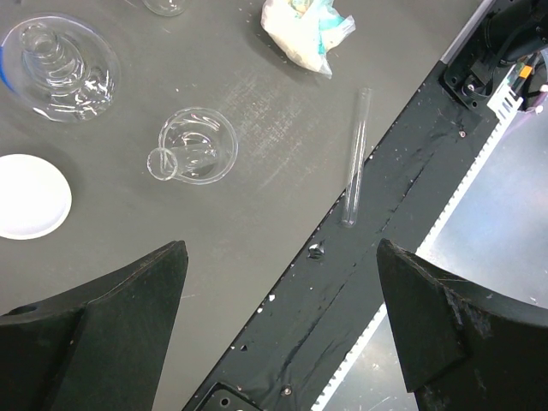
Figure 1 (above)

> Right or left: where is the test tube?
right
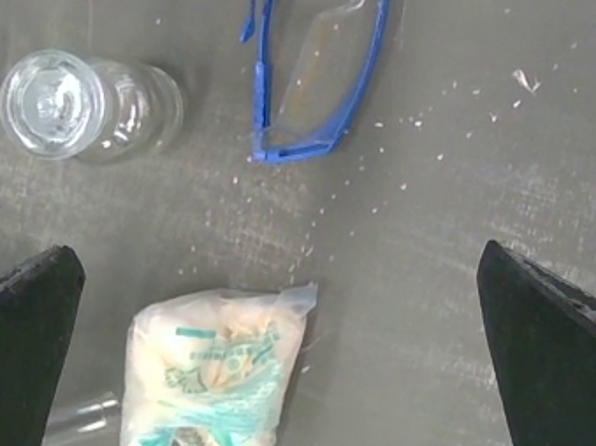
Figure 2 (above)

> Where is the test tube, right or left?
left
